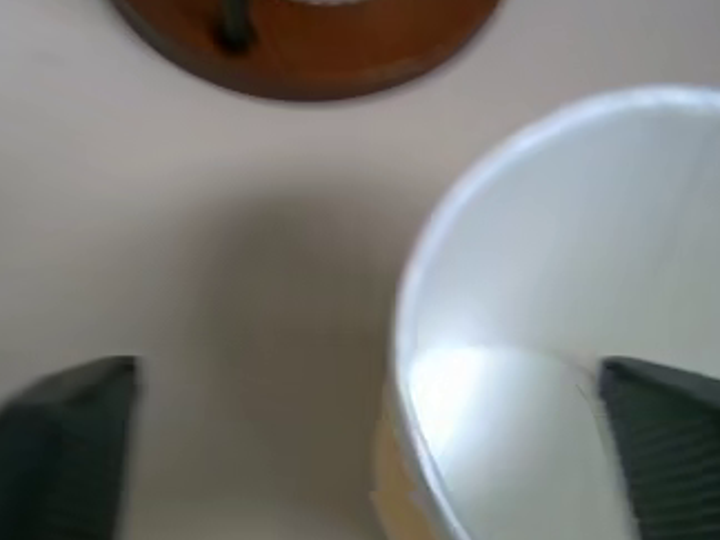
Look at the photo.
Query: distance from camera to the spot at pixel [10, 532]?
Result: Approximately 6.4 cm.
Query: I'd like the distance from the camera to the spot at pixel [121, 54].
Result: Approximately 20.1 cm.
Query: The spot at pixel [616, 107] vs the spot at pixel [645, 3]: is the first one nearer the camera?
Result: Yes.
